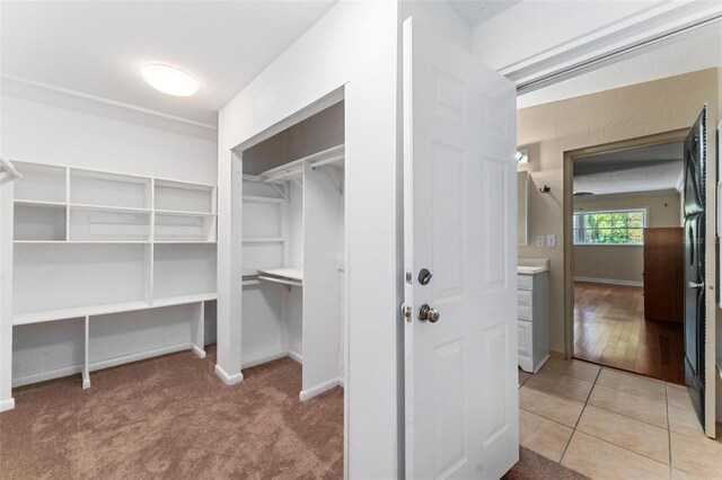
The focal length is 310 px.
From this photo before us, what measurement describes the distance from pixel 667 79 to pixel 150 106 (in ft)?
14.4

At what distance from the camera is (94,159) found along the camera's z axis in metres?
2.89

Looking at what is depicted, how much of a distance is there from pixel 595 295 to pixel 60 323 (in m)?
8.24

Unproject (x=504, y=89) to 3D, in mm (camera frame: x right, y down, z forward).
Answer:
(712, -746, 1546)

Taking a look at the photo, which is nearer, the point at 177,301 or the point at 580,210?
the point at 177,301

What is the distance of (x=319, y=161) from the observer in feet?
7.88

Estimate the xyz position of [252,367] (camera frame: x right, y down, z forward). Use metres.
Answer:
(-1.04, 1.22, 2.97)

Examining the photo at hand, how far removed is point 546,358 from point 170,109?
168 inches

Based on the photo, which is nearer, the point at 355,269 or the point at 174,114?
the point at 355,269

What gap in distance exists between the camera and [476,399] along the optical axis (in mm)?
1394

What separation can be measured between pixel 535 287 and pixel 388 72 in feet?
7.66

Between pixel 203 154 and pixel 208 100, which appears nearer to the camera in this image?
pixel 208 100

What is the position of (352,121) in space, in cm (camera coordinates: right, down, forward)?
(-4, -57, 149)

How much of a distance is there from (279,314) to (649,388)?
3261mm

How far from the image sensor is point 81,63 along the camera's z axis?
212 centimetres

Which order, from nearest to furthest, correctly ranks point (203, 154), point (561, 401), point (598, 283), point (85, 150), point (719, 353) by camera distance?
point (719, 353)
point (561, 401)
point (85, 150)
point (203, 154)
point (598, 283)

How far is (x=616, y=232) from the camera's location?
8.08 m

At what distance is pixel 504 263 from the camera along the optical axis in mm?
1548

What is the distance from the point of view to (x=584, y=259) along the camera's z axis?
8.45 metres

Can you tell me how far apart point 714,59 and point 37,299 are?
18.5 ft

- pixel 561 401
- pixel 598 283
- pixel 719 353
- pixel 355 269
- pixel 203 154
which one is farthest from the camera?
pixel 598 283

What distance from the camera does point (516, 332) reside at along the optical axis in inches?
64.8

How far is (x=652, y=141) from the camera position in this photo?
2.68 m
